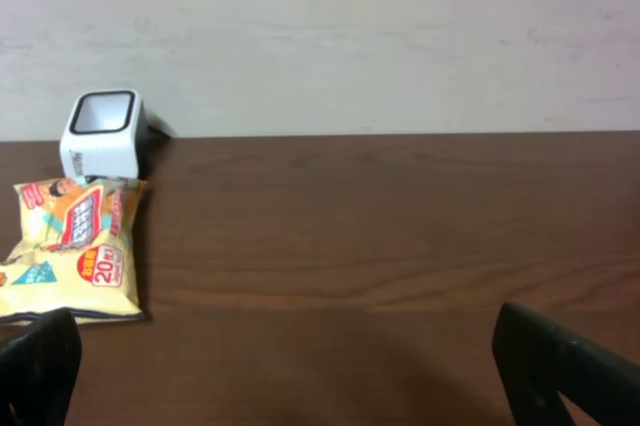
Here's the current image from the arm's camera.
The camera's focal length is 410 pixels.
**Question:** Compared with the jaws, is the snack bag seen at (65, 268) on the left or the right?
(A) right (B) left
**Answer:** (B)

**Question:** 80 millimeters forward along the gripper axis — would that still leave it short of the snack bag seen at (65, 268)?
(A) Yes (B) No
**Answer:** (A)

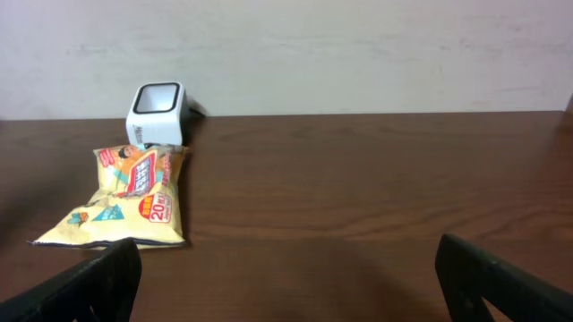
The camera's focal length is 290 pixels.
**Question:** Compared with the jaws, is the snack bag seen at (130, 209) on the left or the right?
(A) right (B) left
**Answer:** (B)

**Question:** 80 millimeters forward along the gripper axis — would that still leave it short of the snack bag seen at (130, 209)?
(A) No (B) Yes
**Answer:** (B)

